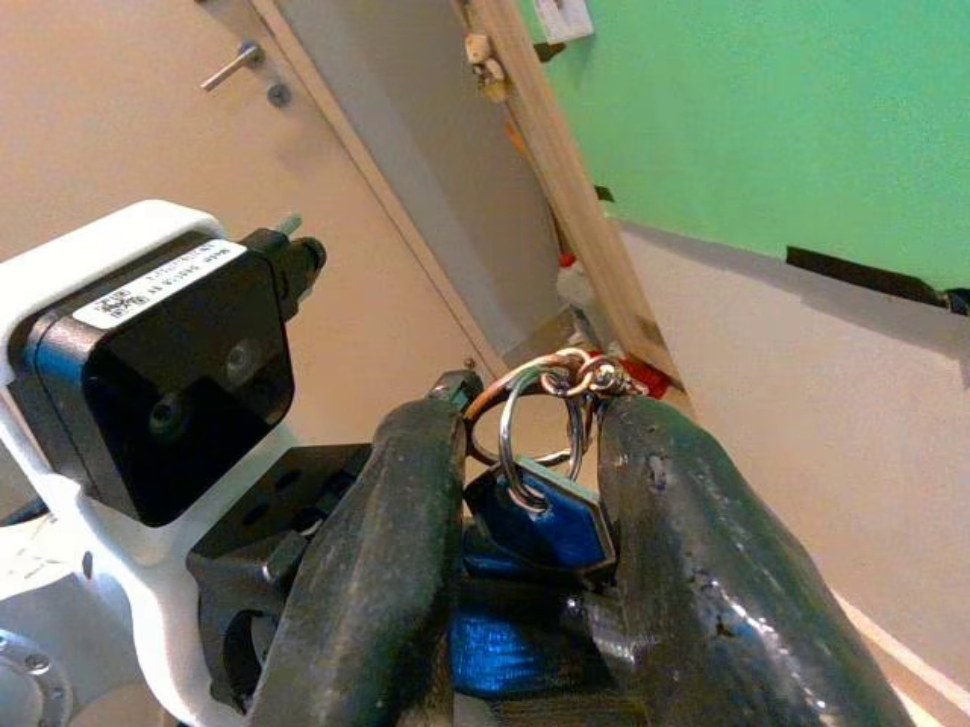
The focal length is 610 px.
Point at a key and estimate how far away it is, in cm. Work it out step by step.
Location: (564, 536)
Edges: (522, 558), (565, 477)
Span in pixels = sqrt((565 - 522)**2 + (558 - 477)**2) = 92 px
True span ~ 1.4 cm
Distance = focal length * true span / span in pixels = 610 * 1.4 / 92 = 9.3 cm
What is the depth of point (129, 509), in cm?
10.3
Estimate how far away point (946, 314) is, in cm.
35.3
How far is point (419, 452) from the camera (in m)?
0.070
